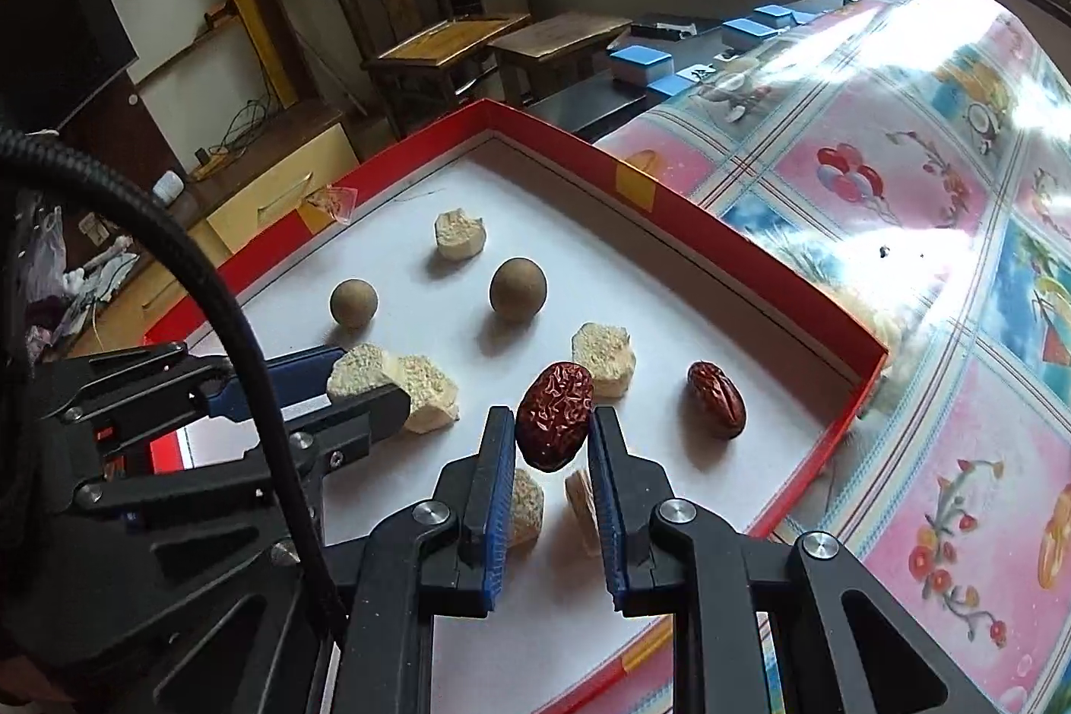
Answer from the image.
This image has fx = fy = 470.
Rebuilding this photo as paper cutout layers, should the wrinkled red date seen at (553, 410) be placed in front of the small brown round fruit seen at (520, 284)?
yes
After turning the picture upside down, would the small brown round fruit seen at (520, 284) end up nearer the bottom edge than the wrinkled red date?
yes
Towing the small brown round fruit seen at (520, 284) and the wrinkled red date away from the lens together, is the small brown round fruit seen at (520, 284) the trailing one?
no
